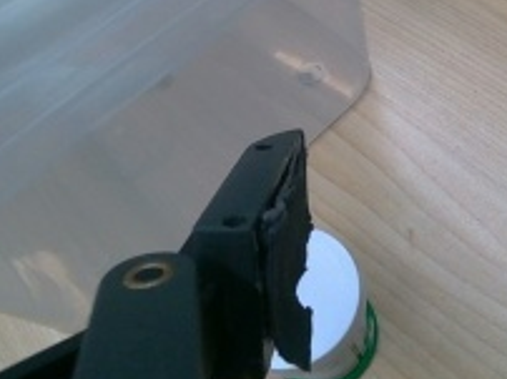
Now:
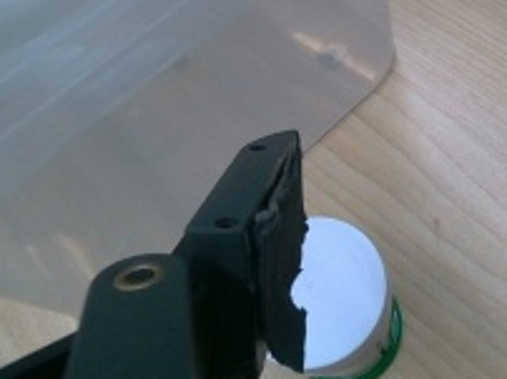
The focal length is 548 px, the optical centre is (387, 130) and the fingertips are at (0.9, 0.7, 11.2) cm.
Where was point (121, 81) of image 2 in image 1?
[109, 99]
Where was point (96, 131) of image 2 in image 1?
[82, 148]
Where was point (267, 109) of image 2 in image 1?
[247, 125]
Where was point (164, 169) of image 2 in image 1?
[146, 185]
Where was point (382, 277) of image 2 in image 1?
[357, 285]
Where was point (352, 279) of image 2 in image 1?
[330, 288]
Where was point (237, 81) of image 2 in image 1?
[219, 99]
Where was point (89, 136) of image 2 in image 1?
[75, 153]
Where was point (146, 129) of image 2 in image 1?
[131, 146]
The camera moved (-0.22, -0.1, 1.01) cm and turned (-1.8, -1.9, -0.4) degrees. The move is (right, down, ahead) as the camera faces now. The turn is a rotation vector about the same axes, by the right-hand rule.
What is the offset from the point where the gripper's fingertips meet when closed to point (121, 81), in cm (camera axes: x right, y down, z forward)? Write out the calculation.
Same point in image 1: (109, 99)
Lens distortion: small
Corrected for the turn = (109, 99) rotated by (1.8, 1.9, 0.4) degrees = (131, 80)
Shift in x = 131 - 121 = 10 px
Pixels from centre = 131 - 387 = -256 px
Depth = (focal length * move right - pixels from centre * move ahead) / shift = (548 * (-0.22) - (-256) * 1.01) / 10 = (-120.56 - (-258.56)) / 10 = 138 / 10 = 13.8 cm
Right of the camera = (x - centre x) * depth / focal length = (121 - 387) * 13.8 / 548 = -6.7 cm
Down from the camera = (y - centre y) * depth / focal length = (81 - 130) * 13.8 / 548 = -1.2 cm
From the fingertips = (right, down, depth) - fingertips = (-6.7, -1.2, 13.8) - (0.9, 0.7, 11.2) = (-7.6, -1.9, 2.6) cm
Is that point where the fingertips would close? no
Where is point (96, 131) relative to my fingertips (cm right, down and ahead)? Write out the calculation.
Same point in image 1: (82, 148)
Lens distortion: small
Corrected for the turn = (82, 148) rotated by (1.8, 1.9, 0.4) degrees = (105, 129)
Shift in x = 105 - 96 = 9 px, too small to triangulate
Depth by eye ~ 14.0 cm
Right of the camera = (x - centre x) * depth / focal length = (96 - 387) * 14.0 / 548 = -7.4 cm
Down from the camera = (y - centre y) * depth / focal length = (131 - 130) * 14.0 / 548 = 0.0 cm
From the fingertips = (right, down, depth) - fingertips = (-7.4, 0.0, 14.0) - (0.9, 0.7, 11.2) = (-8.3, -0.7, 2.8) cm
Is that point where the fingertips would close? no
